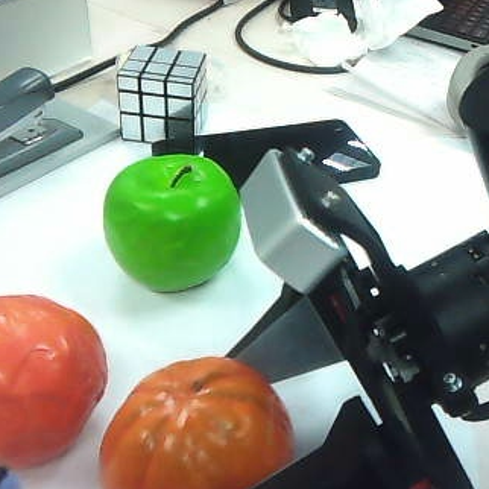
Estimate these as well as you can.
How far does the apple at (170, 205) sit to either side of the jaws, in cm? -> Left 9.1cm
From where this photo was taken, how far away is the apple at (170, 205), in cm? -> 38.2cm
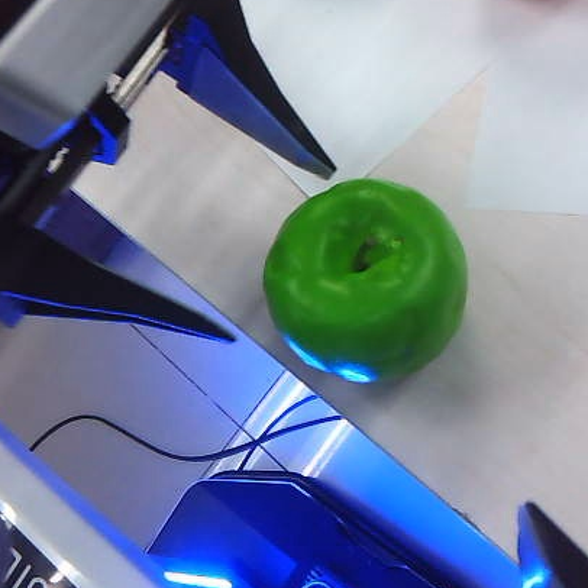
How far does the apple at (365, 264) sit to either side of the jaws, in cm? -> Right 2.3cm
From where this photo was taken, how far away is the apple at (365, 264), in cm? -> 24.6cm
